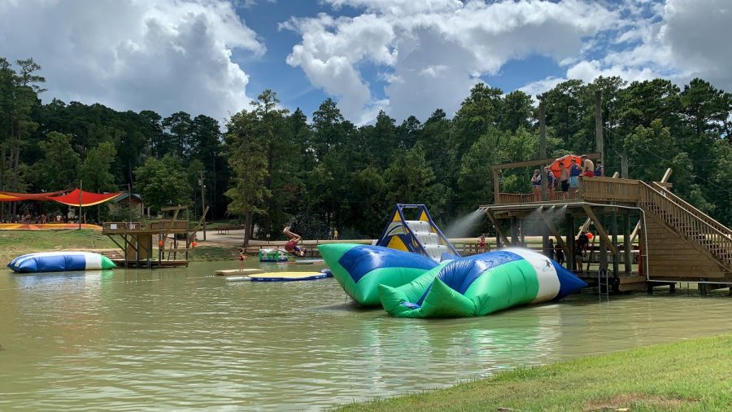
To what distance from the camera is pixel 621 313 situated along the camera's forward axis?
1745 cm

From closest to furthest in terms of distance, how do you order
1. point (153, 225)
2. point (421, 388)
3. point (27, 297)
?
point (421, 388)
point (27, 297)
point (153, 225)

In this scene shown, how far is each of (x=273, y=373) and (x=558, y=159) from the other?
16500 millimetres

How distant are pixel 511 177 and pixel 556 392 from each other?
5915cm

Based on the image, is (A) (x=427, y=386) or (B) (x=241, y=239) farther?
(B) (x=241, y=239)

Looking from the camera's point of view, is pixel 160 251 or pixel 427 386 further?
pixel 160 251

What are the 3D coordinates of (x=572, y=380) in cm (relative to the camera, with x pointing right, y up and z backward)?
(263, -221, -783)

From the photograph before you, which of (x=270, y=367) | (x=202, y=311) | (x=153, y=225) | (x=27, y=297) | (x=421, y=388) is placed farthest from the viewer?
(x=153, y=225)

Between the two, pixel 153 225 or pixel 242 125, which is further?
pixel 242 125

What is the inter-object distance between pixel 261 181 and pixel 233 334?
54880 millimetres

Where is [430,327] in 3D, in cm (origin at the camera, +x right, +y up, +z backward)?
(158, -297, -1507)

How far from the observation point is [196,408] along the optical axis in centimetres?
837

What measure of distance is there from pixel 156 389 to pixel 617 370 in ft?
22.1

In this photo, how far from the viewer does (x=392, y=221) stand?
90.6 feet

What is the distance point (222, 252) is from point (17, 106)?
127 ft

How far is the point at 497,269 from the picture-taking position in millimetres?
17828

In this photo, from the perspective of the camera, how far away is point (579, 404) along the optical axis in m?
6.21

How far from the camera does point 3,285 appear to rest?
30891 mm

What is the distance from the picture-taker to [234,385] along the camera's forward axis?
967cm

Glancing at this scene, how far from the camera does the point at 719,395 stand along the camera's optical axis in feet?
19.8

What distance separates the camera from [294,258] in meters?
53.4

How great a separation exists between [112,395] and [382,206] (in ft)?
216

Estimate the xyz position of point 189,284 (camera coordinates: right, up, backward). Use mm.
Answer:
(-8772, -3910, -30750)
